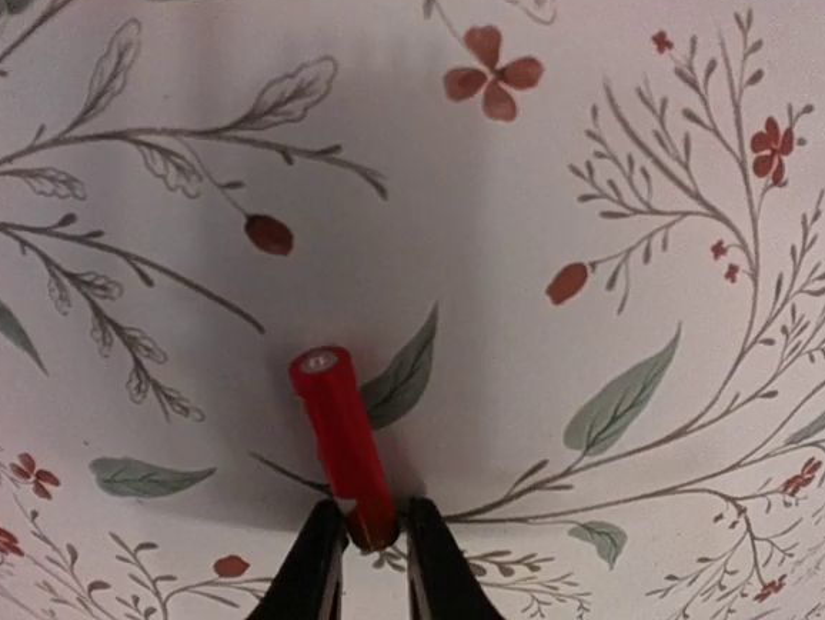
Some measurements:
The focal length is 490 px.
Estimate the straight-line distance from the gripper tips to the red battery at column 338, row 427.
[a] 6 centimeters [b] 3 centimeters
Answer: [b] 3 centimeters
